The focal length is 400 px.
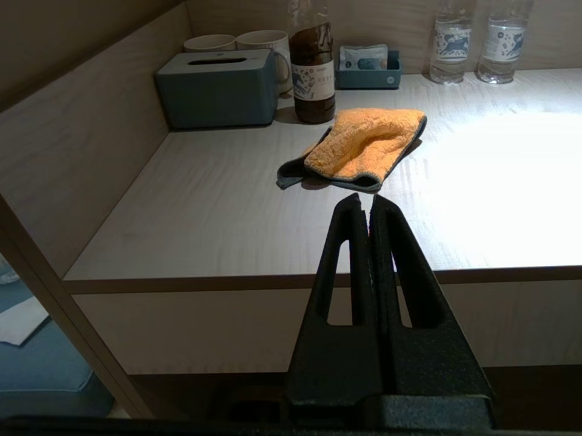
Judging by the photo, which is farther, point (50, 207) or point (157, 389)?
point (157, 389)

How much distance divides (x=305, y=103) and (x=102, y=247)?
0.341 meters

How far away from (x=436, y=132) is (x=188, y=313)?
1.358 ft

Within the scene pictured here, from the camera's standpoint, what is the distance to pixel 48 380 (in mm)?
591

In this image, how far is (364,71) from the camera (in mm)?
692

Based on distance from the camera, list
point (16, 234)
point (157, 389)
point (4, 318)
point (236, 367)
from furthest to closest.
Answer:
point (4, 318)
point (157, 389)
point (236, 367)
point (16, 234)

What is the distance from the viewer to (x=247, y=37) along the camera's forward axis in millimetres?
712

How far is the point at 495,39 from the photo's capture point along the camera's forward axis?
648mm

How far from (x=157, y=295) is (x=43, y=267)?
10.5 cm

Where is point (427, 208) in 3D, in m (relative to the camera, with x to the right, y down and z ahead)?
(0.153, -0.011, 0.428)

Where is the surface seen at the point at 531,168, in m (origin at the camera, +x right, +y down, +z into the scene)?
(0.303, -0.063, 0.469)

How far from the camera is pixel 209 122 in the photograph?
0.623m

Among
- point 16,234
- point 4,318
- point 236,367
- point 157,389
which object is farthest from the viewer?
point 4,318

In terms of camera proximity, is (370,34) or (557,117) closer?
(557,117)

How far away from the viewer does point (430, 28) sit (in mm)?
697

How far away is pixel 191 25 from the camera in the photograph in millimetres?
733

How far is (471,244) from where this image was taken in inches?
14.88

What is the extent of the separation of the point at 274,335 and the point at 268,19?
566 mm

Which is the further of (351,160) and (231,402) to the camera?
(231,402)

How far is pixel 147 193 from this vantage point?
51.2 cm

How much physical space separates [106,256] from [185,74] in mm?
291

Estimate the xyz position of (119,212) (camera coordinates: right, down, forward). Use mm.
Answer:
(-200, -7, 488)

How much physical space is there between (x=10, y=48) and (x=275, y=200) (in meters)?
0.278
